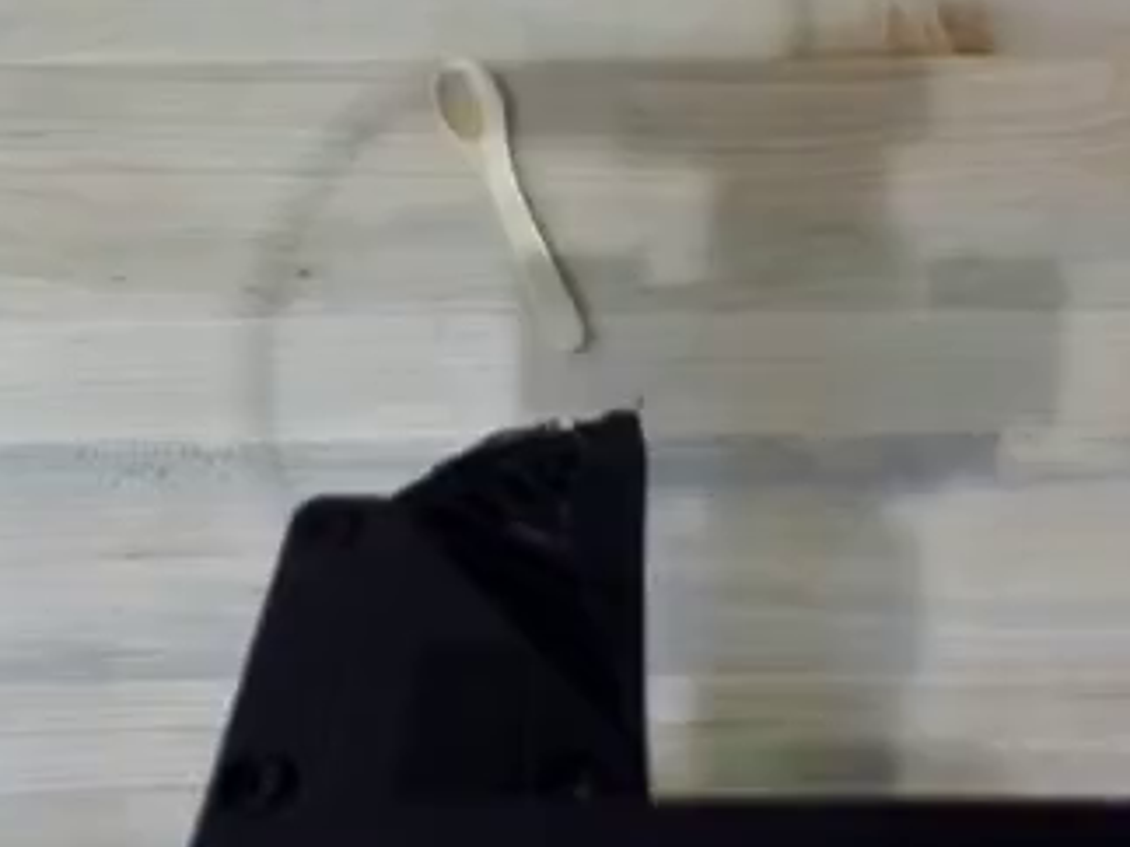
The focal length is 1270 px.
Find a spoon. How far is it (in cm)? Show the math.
Pixel: (467, 92)
Edge pixels: (450, 60), (583, 346)
Size in pixels = √((583 - 450)² + (346 - 60)²) = 315 px
Physical size ≈ 11.2 cm
Distance = focal length × physical size / size in pixels = 1270 × 11.2 / 315 = 45.2 cm
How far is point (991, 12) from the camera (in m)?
0.451
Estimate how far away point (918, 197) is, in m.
0.459
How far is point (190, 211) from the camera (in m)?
0.458
